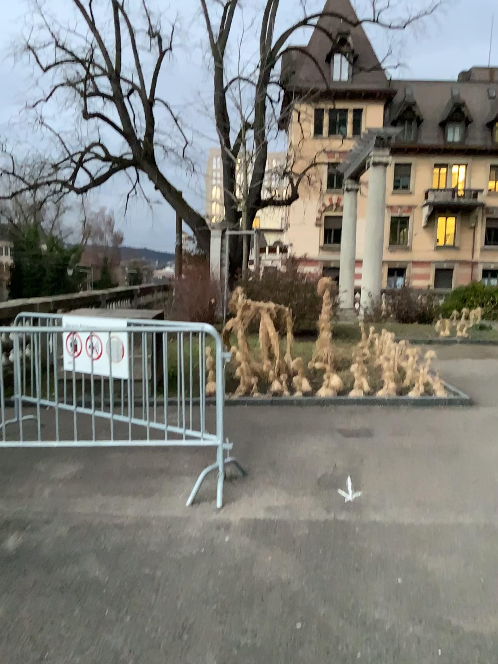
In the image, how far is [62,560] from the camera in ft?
9.39

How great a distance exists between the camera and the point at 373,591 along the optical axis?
2.52 meters

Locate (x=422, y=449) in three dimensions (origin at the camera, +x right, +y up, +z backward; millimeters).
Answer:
(1434, -1017, -4520)

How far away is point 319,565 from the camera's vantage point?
274 cm

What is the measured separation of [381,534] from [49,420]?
107 inches

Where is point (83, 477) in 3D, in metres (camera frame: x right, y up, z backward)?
(-1.19, -1.10, -3.96)

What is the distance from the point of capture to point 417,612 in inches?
93.2

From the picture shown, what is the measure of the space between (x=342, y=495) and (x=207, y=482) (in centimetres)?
91

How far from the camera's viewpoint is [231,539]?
3.04 metres

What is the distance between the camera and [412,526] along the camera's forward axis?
3.15m

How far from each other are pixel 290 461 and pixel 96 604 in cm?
208

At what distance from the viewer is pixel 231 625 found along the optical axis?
7.52 feet

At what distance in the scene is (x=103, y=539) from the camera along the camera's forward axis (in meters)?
3.07

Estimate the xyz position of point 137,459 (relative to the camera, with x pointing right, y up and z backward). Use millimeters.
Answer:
(-867, -1055, -4324)

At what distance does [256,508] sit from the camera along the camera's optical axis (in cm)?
344
